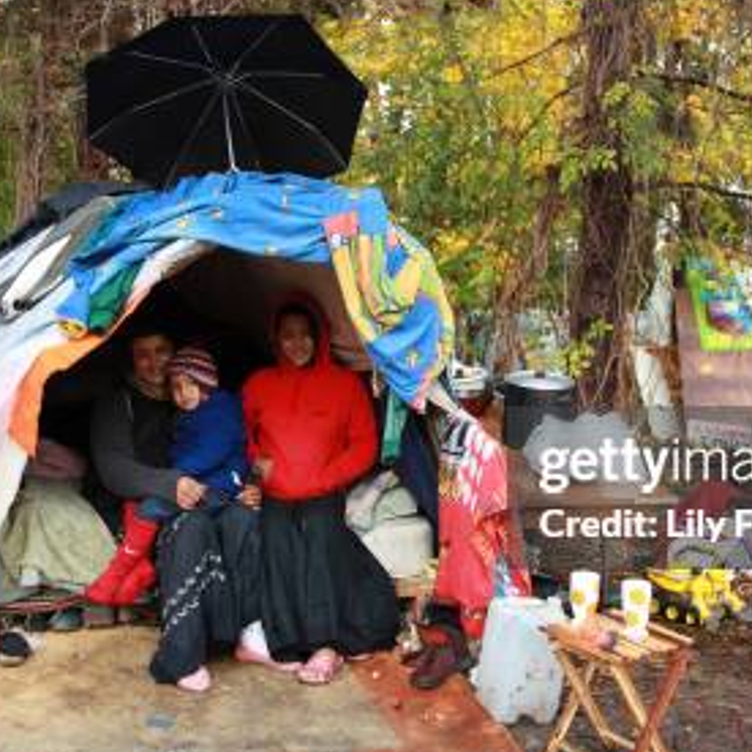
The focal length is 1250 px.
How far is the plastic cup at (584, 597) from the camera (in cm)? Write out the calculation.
Endpoints: (584, 569), (583, 624)
Physical size ≈ 16.2 cm
Size in pixels = √((584 - 583)² + (624 - 569)²) = 55 px
Distance = focal length · physical size / size in pixels = 1250 · 16.2 / 55 = 368.2 cm
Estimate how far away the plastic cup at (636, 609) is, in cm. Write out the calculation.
Endpoints: (636, 577), (636, 641)
Physical size ≈ 18.6 cm
Size in pixels = 641 - 577 = 64 px
Distance = focal length · physical size / size in pixels = 1250 · 18.6 / 64 = 363.3 cm
